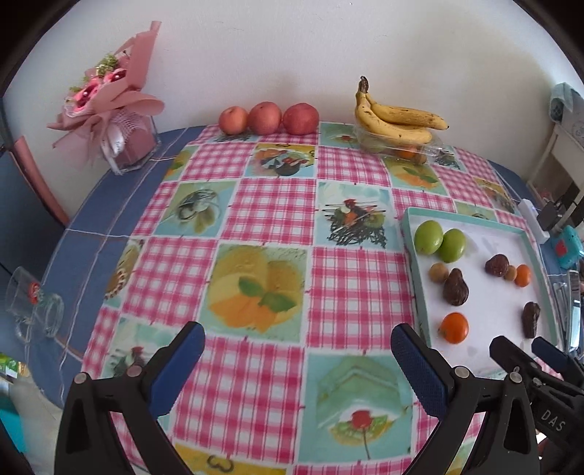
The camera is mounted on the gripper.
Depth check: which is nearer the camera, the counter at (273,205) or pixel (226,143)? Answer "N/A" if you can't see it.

The counter at (273,205).

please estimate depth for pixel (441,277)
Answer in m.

About 0.227 m.

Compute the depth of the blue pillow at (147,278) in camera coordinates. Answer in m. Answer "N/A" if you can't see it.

N/A

